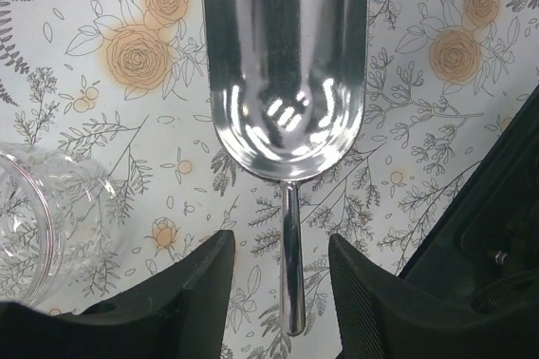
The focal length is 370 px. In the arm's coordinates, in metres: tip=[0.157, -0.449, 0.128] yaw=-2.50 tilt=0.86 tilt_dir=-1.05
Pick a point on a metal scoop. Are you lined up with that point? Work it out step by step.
Metal scoop: at (286, 26)
Going straight down, the gripper lands at: (258, 218)
Gap right in the picture: about 0.001 m
Gap up in the picture: about 0.082 m
Picture right, in the arm's axes = (cos(yaw), sin(yaw)) = (cos(-2.50), sin(-2.50)) = (-0.801, -0.598)
Picture up, in the arm's axes = (-sin(yaw), cos(yaw)) = (0.598, -0.801)
Move = gap right * picture right + gap up * picture up = 0.001 * (-0.801, -0.598) + 0.082 * (0.598, -0.801) = (0.048, -0.066) m
Target = tip + move = (0.157, -0.449) + (0.048, -0.066) = (0.205, -0.515) m
Length of the move = sqrt(0.048^2 + (-0.066)^2) = 0.082 m
Lined up (within 0.02 m)? 0.082 >= 0.02, so no
